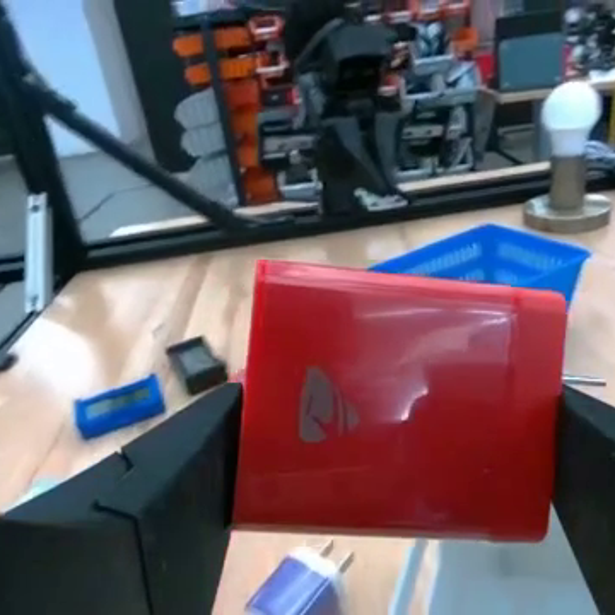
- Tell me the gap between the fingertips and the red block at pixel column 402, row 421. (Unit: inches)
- 0.9 in
